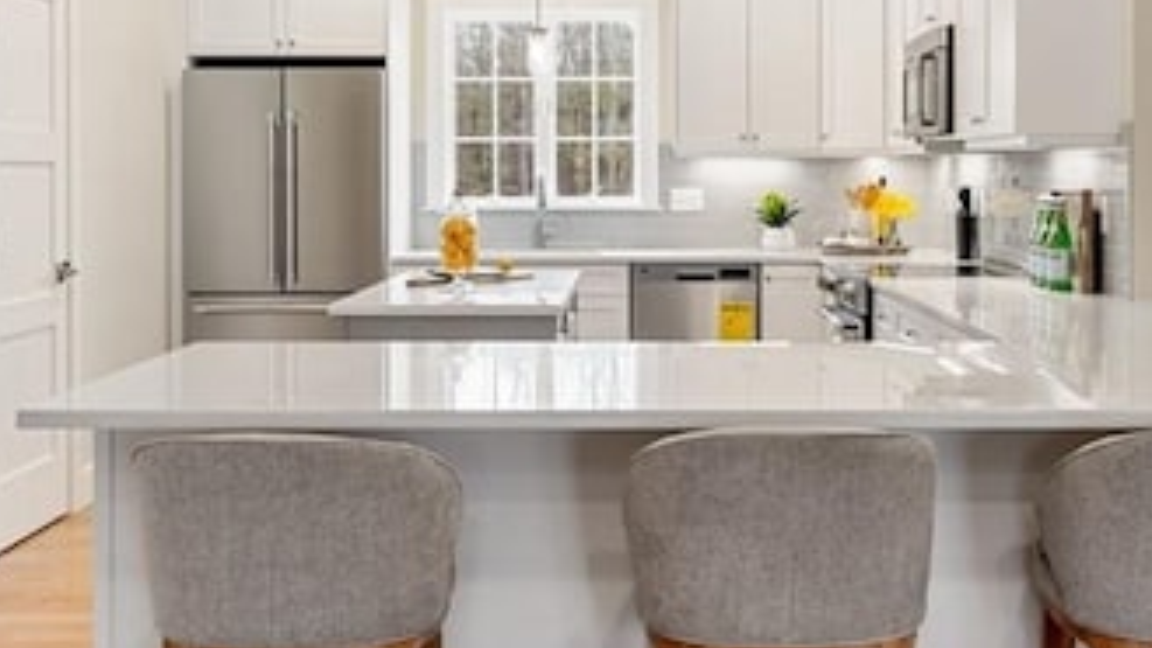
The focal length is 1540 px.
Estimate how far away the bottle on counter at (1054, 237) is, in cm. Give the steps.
Endpoints: (1055, 192), (1050, 290)
Physical size ≈ 31.1 cm
Size in the image = √((1055 − 1050)² + (290 − 192)²) = 98 px
Distance = focal length × physical size ÷ size in the image = 1540 × 31.1 ÷ 98 = 488.7 cm
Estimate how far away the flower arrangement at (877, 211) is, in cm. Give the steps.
Endpoints: (882, 176), (882, 247)
Physical size ≈ 31.7 cm
Size in the image = 247 − 176 = 71 px
Distance = focal length × physical size ÷ size in the image = 1540 × 31.7 ÷ 71 = 687.6 cm
